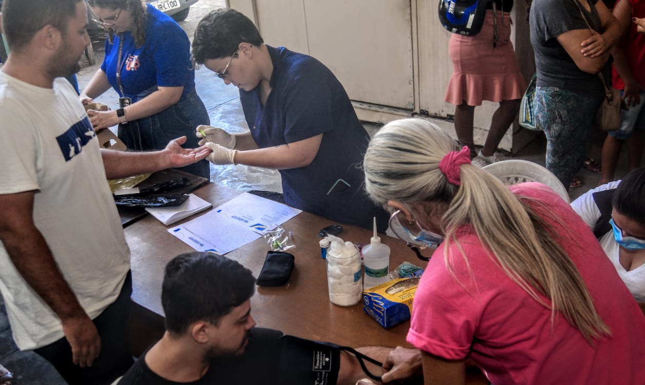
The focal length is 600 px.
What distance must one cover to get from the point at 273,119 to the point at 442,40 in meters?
2.58

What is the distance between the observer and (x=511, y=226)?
1224mm

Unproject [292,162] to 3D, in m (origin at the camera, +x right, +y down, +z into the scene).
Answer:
(-0.12, -0.12, 2.37)

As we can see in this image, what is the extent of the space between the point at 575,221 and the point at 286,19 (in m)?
4.61

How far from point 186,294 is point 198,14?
31.4 ft

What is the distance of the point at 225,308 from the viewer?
4.75ft

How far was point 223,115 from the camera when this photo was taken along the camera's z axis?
615 centimetres

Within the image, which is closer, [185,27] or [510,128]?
[510,128]

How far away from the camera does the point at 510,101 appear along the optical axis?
4.04m

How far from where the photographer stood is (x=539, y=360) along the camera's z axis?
47.3 inches

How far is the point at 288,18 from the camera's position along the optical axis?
5.54 m

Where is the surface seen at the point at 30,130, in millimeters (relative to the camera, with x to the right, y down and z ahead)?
(-813, -173, 1679)

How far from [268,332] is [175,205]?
44.1 inches

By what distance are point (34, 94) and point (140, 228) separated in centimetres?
90

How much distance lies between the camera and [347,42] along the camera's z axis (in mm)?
5230

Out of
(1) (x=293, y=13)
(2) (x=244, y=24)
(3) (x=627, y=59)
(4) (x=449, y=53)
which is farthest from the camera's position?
(1) (x=293, y=13)

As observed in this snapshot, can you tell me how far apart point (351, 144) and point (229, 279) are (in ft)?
3.74

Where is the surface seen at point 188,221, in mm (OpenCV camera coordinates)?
(-565, 124, 2532)

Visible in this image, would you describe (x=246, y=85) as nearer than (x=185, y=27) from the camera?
Yes

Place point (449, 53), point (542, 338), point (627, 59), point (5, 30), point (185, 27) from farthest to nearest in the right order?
point (185, 27) → point (449, 53) → point (627, 59) → point (5, 30) → point (542, 338)

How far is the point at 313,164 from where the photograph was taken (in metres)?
2.45

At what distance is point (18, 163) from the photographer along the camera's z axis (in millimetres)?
1628

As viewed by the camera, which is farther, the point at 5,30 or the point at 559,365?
the point at 5,30
